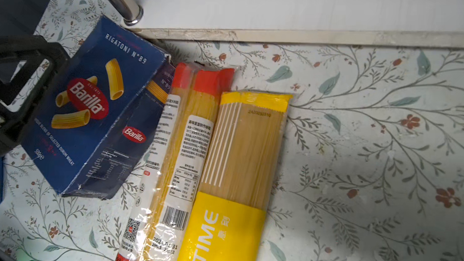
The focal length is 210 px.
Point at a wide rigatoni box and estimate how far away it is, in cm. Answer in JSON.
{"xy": [89, 134], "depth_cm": 25.0}
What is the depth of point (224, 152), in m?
0.242
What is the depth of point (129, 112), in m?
0.251
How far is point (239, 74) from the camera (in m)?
0.293
